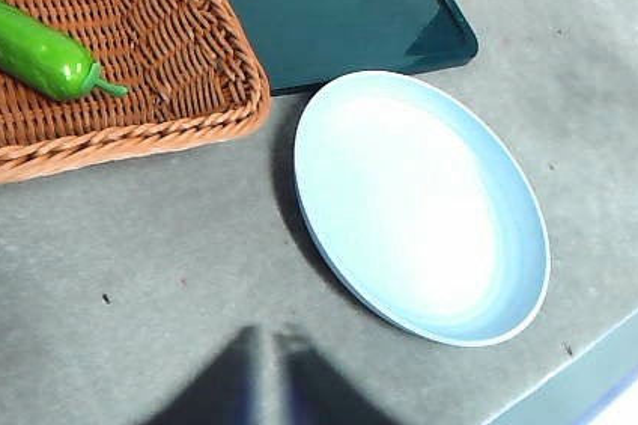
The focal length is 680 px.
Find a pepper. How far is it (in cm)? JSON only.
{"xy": [36, 53], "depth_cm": 33.5}
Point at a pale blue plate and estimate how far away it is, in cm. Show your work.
Location: (420, 208)
Endpoints: (324, 89), (517, 330)
Size in pixels = sqrt((517 - 324)^2 + (330 - 89)^2) = 309 px
Physical size: about 19.5 cm
Depth = focal length * physical size / size in pixels = 680 * 19.5 / 309 = 42.9 cm
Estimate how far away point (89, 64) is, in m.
0.35
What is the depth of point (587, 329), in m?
0.49
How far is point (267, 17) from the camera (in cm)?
48.4
